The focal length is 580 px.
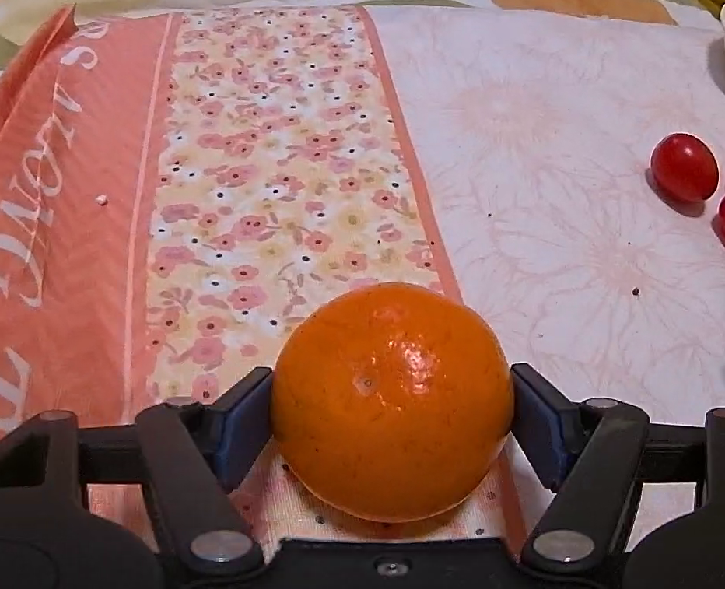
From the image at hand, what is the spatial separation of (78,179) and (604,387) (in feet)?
0.70

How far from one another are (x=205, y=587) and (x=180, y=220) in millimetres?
173

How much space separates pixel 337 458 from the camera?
0.13 m

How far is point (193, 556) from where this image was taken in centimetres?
6.2

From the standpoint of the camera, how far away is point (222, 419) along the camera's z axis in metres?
0.11

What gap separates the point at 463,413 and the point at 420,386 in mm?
12

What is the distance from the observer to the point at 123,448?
96 mm

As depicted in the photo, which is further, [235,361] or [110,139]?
[110,139]

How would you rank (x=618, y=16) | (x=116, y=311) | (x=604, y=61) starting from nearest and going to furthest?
(x=116, y=311) → (x=604, y=61) → (x=618, y=16)

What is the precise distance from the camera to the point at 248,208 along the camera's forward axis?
21.8cm

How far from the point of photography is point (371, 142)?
0.24 meters

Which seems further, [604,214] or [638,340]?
[604,214]

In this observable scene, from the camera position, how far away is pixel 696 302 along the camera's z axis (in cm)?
20.4

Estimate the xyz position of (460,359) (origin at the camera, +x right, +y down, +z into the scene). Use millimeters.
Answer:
(22, 15, 129)

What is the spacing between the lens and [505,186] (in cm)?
23.2

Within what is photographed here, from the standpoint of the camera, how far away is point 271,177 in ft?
0.75

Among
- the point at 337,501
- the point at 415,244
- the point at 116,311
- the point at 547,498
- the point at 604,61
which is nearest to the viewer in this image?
the point at 337,501

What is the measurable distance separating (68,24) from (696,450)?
34.5 centimetres

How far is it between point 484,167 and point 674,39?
215 mm

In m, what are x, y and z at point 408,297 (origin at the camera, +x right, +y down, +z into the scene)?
(0.011, 0.001, 0.138)

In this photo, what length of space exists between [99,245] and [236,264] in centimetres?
5.4

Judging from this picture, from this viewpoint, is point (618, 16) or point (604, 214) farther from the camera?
point (618, 16)

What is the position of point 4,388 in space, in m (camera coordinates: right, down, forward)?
(-0.097, 0.027, 0.134)
